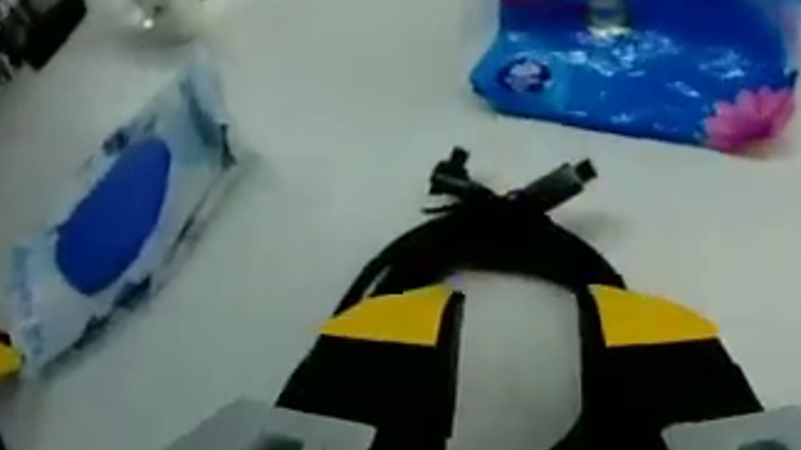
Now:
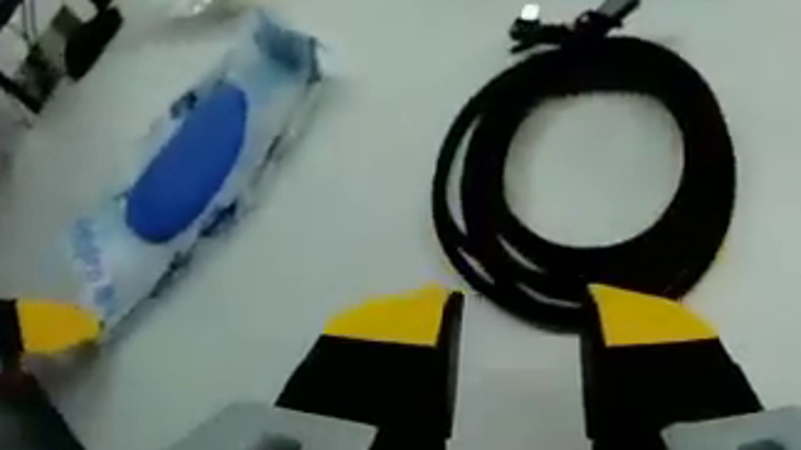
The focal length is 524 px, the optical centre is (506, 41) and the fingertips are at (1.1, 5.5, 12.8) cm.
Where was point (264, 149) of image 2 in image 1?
[177, 228]
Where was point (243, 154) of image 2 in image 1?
[162, 219]
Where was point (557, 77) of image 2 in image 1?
[477, 249]
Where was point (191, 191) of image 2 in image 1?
[115, 246]
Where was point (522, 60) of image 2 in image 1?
[440, 218]
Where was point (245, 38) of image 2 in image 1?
[175, 86]
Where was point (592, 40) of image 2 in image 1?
[520, 218]
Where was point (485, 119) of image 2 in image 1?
[392, 273]
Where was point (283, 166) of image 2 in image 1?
[196, 247]
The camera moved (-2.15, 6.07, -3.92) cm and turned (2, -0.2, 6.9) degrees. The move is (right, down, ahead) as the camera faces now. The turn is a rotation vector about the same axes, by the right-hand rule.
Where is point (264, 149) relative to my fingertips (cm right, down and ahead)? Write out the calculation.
Same point in image 1: (177, 228)
Lens distortion: too large to triangulate
Depth ≈ 23.1 cm
Right of the camera ≈ -11.7 cm
Down from the camera ≈ 5.2 cm
Offset = (right, down, depth) − fingertips = (-11.7, 5.2, 23.1) − (1.1, 5.5, 12.8) = (-12.8, -0.3, 10.3) cm
Between the fingers? no
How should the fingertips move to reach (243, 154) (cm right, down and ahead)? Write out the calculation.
Same point in image 1: (162, 219)
Lens distortion: too large to triangulate
Depth ≈ 23.8 cm
Right of the camera ≈ -13.3 cm
Down from the camera ≈ 5.7 cm
Offset = (right, down, depth) − fingertips = (-13.3, 5.7, 23.8) − (1.1, 5.5, 12.8) = (-14.4, 0.2, 11.0) cm
Between the fingers? no
